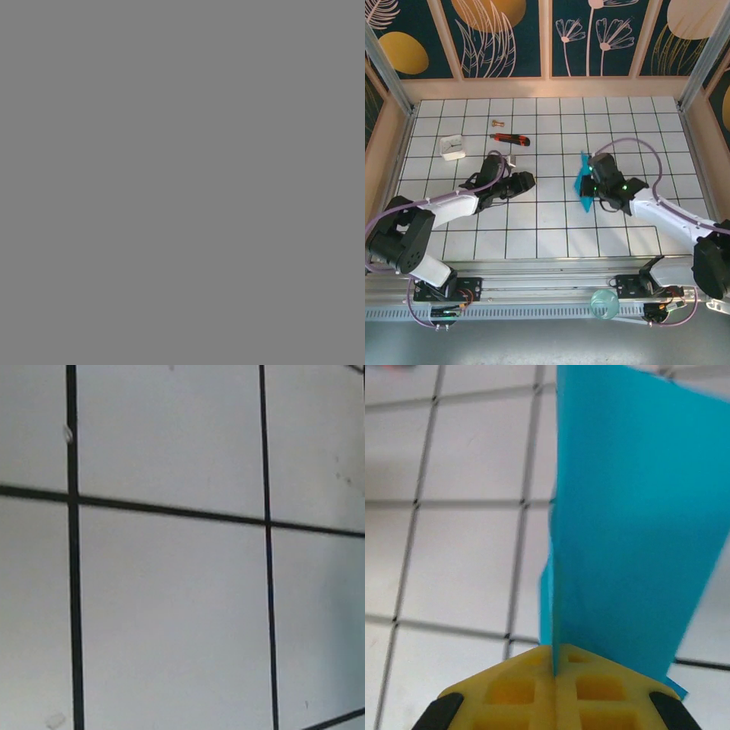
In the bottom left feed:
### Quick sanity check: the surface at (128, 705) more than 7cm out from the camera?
yes

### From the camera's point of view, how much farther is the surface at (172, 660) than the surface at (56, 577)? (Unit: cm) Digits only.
3

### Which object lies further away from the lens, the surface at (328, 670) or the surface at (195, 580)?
surface at (328, 670)

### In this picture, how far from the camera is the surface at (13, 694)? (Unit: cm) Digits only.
15

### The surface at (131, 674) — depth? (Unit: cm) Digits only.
17

